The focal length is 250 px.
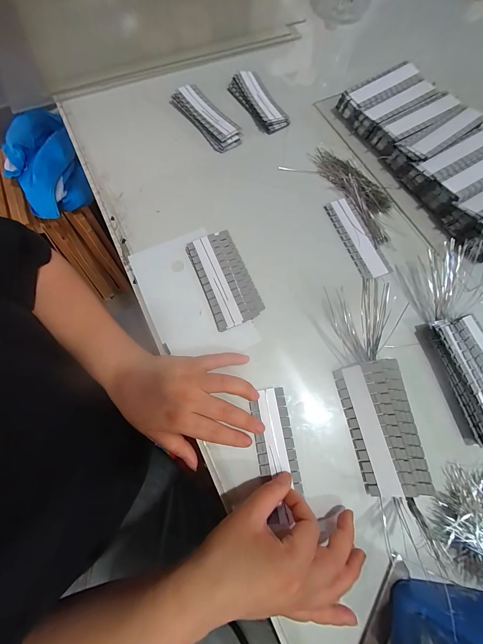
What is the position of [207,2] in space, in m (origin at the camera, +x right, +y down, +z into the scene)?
(-0.073, -0.698, 0.557)

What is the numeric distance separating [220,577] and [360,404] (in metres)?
0.195

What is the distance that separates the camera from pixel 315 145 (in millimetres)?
389

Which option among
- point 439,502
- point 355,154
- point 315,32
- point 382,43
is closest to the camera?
point 439,502

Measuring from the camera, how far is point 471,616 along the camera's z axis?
21.2cm

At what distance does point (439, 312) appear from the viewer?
0.992 ft

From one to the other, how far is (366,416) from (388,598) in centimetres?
15.6

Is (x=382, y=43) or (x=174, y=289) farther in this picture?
(x=382, y=43)

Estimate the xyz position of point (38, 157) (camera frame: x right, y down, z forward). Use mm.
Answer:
(-498, -405, 625)

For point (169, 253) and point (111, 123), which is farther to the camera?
point (111, 123)

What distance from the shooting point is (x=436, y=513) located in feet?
0.826

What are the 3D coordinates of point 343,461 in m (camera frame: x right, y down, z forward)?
(0.107, 0.147, 0.267)

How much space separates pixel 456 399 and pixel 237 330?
25.2 centimetres

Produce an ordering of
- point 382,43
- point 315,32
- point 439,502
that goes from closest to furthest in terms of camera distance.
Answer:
1. point 439,502
2. point 315,32
3. point 382,43

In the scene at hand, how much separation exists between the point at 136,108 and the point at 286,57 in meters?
0.308

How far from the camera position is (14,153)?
0.649m

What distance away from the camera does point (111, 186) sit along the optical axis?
365 mm

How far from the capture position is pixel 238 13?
1.822ft

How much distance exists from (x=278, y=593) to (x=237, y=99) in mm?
610

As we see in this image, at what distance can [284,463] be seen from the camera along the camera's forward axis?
26.4cm

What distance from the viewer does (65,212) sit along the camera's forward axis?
2.292ft

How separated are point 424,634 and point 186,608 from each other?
0.622 ft

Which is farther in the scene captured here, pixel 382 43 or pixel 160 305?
pixel 382 43
